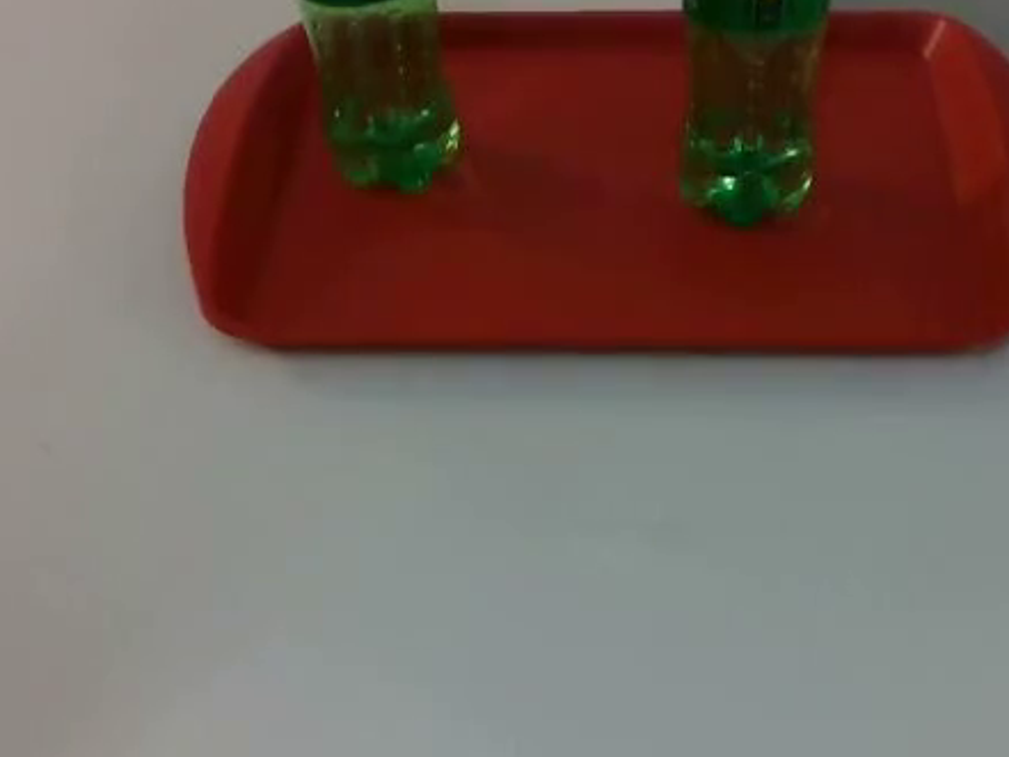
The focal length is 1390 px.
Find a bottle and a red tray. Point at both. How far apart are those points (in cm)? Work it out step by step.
Bottle: at (756, 8), depth ~ 56.0 cm
Red tray: at (557, 238), depth ~ 63.7 cm
Difference across the image ~ 11.1 cm
Depth difference = 63.7 - 56.0 = 7.7 cm
Total distance = sqrt(difference across the image**2 + depth difference**2) = sqrt(11.1**2 + 7.7**2) = 13.5 cm
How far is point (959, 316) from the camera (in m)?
0.60
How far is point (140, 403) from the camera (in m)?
0.57
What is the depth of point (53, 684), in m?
0.48
